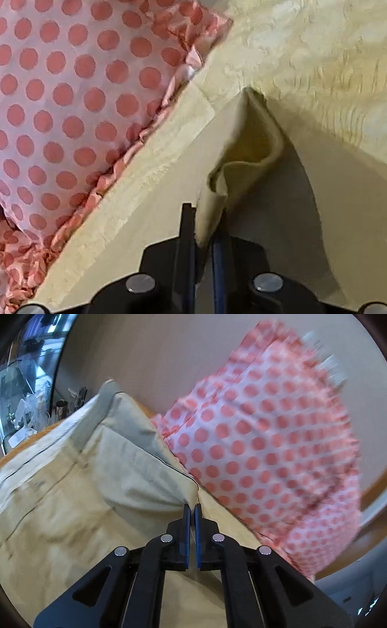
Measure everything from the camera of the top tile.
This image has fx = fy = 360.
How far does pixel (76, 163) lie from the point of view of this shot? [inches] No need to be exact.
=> Roughly 18 in.
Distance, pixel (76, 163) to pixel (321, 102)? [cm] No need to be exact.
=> That's roughly 34 cm.
